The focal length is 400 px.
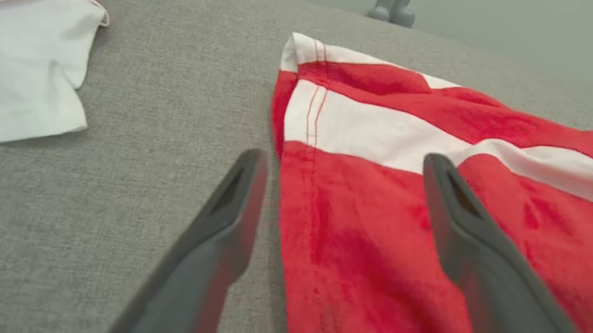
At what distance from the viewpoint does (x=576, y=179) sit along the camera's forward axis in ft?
0.630

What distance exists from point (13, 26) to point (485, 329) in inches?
9.61

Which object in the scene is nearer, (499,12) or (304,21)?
(304,21)

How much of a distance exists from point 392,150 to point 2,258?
0.170m

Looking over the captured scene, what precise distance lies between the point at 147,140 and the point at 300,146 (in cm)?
7.6

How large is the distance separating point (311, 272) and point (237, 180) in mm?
79

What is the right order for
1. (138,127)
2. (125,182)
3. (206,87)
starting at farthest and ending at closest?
(206,87), (138,127), (125,182)

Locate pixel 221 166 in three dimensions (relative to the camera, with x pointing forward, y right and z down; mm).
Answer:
(200, -37, 0)

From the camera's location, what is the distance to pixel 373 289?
0.525ft

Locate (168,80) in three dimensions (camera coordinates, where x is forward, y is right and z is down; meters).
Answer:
(0.229, -0.073, -0.049)

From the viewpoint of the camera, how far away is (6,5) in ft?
0.680

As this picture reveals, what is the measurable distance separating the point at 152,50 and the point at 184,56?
19mm

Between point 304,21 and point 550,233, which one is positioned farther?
point 304,21

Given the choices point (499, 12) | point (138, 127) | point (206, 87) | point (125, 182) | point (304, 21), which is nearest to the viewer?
point (125, 182)

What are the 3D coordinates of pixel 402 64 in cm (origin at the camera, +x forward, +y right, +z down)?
(30.8, 8.5, -8.2)

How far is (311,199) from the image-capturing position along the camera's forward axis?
6.91 inches

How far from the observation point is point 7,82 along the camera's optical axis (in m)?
0.184

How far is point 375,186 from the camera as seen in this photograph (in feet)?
0.599

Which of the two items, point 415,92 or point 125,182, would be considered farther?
point 415,92

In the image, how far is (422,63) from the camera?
322 millimetres

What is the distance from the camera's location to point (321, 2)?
0.649 m

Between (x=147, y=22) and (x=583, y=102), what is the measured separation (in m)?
0.400

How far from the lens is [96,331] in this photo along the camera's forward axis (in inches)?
5.81
